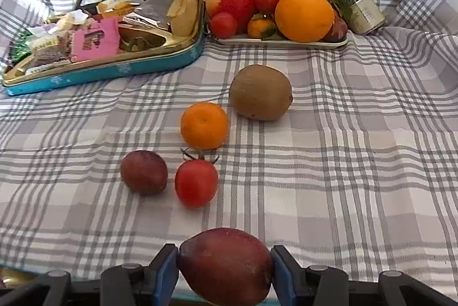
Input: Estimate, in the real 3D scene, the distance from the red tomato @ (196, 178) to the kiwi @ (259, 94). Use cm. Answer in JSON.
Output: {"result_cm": 10.2}
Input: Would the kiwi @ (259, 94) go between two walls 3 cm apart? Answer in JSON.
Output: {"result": false}
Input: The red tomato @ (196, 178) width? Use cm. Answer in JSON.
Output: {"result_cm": 3.2}
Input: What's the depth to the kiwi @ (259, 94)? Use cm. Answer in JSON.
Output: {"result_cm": 30.0}
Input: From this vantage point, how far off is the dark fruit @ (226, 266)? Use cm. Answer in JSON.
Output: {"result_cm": 12.1}
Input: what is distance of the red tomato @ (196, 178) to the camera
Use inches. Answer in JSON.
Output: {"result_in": 9.9}
